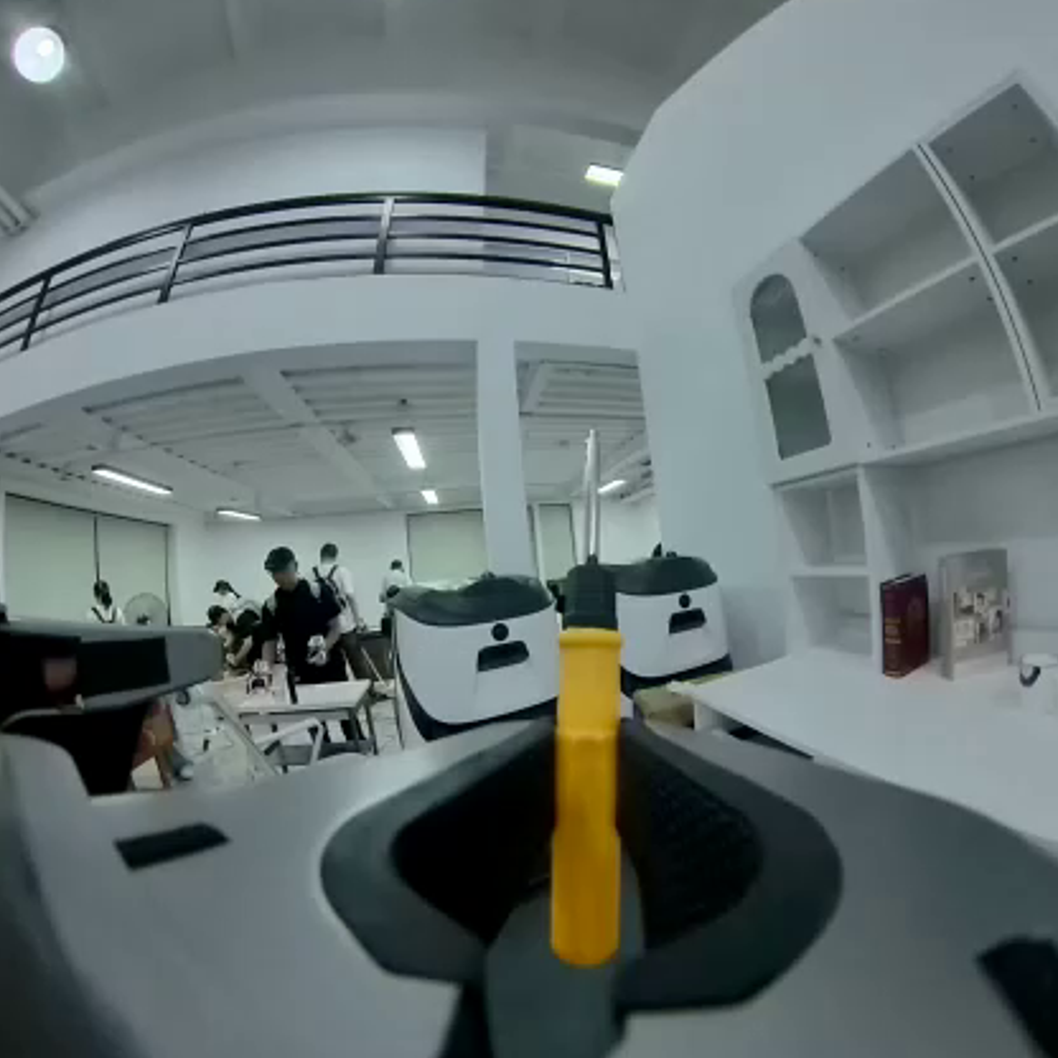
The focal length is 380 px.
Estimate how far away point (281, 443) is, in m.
3.095
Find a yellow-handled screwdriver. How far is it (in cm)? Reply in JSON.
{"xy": [586, 771], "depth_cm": 10.0}
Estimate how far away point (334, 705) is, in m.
1.728
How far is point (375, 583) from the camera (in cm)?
514.5
